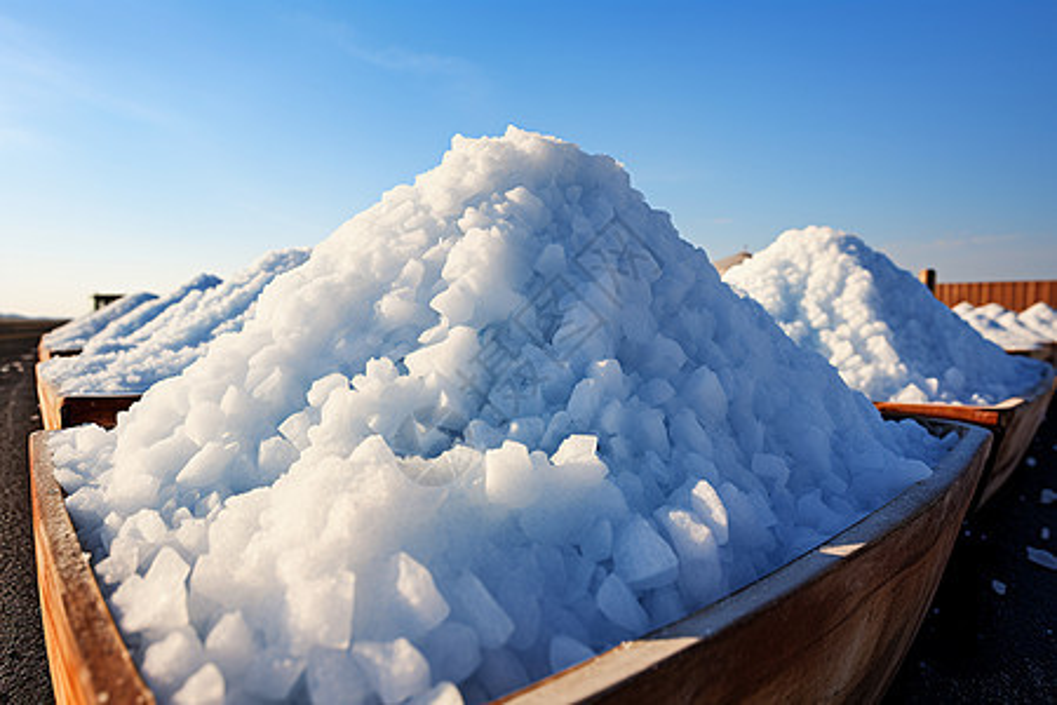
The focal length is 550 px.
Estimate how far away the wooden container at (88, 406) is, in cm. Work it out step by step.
Edges: (35, 368), (138, 399)
Actual size ≈ 41.8 cm
Size in pixels = √((138 − 35)² + (399 − 368)²) = 108 px
Distance from the camera = focal length × actual size / size in pixels = 550 × 41.8 / 108 = 212.9 cm
